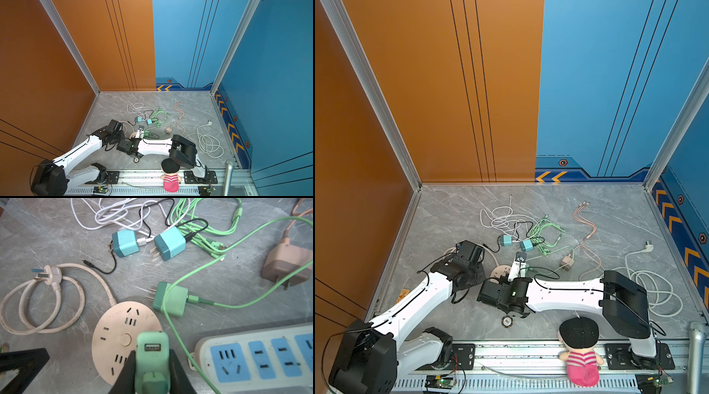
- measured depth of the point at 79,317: 20.1 centimetres
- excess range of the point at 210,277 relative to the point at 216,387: 6.8 centimetres
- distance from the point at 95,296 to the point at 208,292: 20.1 centimetres
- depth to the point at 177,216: 22.4 centimetres
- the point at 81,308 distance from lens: 19.6 centimetres
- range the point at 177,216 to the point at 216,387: 26.4 centimetres
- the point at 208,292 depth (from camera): 17.9 centimetres
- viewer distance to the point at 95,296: 20.9 centimetres
